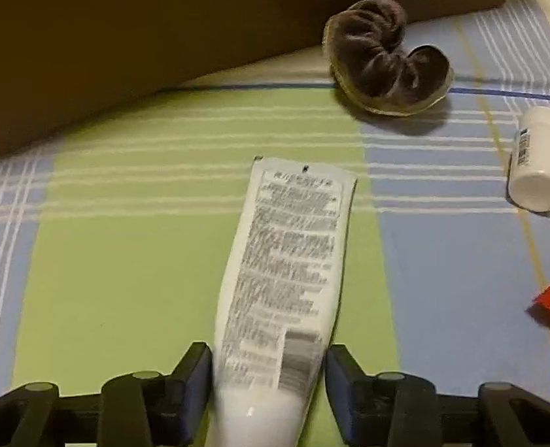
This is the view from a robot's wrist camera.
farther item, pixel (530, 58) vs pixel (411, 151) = pixel (530, 58)
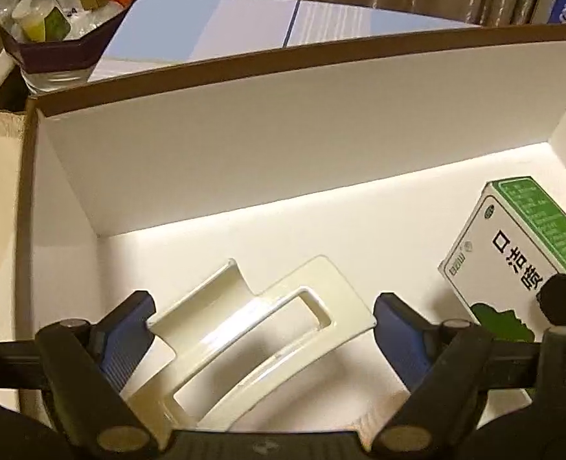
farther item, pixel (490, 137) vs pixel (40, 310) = pixel (490, 137)
